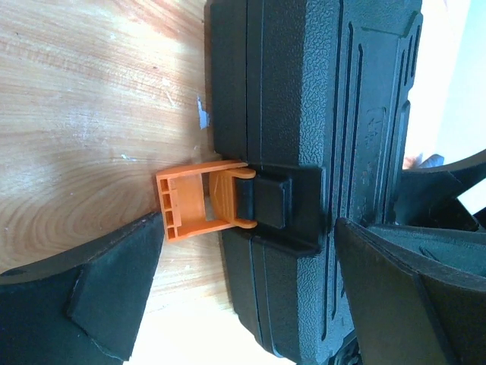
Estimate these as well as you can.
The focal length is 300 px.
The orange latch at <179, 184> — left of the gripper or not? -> Yes
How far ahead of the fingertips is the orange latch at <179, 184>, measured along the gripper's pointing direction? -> ~1.3 centimeters
